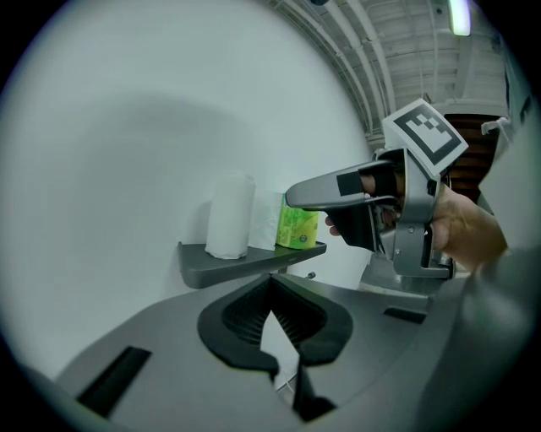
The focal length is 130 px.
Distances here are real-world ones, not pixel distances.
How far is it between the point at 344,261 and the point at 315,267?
38.6 cm

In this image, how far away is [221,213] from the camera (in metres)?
0.143

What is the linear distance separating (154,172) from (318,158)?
45.8 centimetres

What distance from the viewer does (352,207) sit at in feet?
0.513

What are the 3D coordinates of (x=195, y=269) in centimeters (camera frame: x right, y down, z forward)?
(-6.7, 4.9, 9.9)

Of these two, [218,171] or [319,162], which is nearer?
[218,171]

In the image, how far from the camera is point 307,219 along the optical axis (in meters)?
0.227

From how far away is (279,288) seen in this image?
0.091 meters

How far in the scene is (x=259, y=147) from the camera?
0.813 ft

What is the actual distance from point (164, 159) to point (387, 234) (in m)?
0.279

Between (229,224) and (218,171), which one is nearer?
(229,224)

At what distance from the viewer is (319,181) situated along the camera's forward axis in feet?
0.360

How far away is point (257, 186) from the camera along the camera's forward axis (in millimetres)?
252

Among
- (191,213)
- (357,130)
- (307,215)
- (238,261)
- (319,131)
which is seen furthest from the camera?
(357,130)

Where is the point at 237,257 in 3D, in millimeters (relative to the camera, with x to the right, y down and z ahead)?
(-40, 52, 147)

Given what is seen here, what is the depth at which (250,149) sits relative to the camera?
23.4 cm

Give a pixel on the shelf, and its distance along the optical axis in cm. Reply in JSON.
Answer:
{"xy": [254, 261], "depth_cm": 14.0}

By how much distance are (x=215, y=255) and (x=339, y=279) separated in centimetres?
79.7
